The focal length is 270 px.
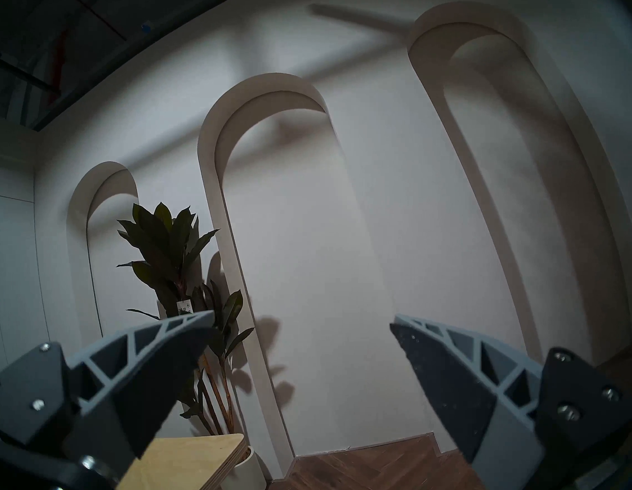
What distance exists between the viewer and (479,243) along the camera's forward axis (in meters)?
1.177

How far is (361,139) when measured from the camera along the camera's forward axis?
1.335 m

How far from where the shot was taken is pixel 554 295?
1.237m

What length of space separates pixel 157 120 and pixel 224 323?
54.71 inches

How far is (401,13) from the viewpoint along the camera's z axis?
1.343m

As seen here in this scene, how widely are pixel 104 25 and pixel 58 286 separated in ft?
11.004

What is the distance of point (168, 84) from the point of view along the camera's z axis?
164.1 cm

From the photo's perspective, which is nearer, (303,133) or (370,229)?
(370,229)

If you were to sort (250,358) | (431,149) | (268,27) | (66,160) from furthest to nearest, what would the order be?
(66,160)
(268,27)
(250,358)
(431,149)

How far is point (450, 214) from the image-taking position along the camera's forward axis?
1215mm

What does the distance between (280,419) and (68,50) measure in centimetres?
496.8

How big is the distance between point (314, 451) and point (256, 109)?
210.3 centimetres

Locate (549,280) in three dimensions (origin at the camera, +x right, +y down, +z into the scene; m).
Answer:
(1.190, 0.180, 1.251)

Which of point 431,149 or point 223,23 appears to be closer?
point 431,149

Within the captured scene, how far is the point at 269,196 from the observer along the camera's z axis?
5.301 ft

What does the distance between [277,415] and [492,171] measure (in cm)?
176.2

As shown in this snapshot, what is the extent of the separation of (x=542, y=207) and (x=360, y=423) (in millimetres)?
1492

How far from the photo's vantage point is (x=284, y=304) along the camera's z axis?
1.540 meters

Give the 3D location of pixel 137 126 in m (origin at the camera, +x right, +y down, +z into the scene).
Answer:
(-1.216, -0.811, 1.666)

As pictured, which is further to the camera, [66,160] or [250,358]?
[66,160]

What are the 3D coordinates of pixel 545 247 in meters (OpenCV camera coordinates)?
(1.178, 0.016, 1.270)

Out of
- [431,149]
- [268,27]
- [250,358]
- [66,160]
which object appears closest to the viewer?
[431,149]

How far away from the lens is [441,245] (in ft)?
3.980
